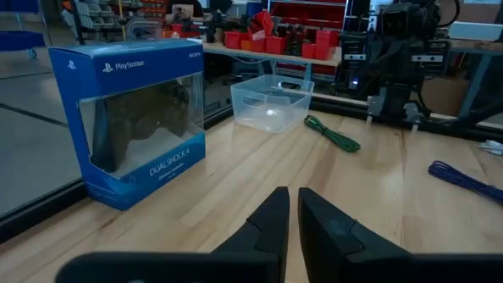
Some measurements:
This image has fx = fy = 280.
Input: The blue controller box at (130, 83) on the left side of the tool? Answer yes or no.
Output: yes
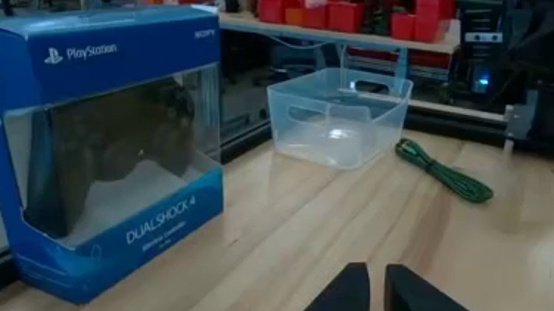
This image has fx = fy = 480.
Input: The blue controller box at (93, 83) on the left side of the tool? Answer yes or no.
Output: yes
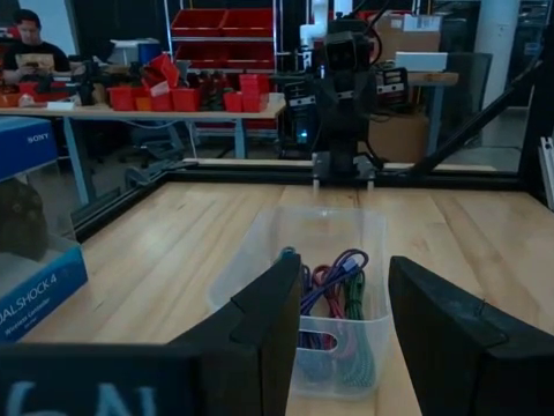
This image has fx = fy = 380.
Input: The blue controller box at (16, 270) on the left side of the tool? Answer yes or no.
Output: yes
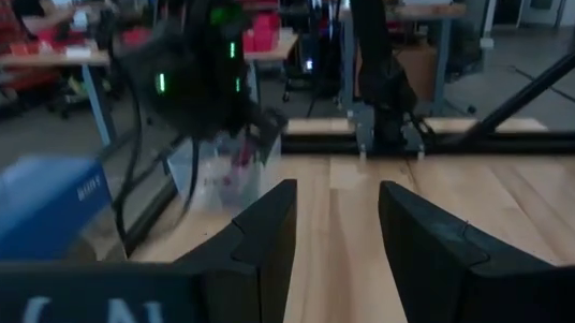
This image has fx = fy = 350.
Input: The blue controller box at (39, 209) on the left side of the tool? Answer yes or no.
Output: yes
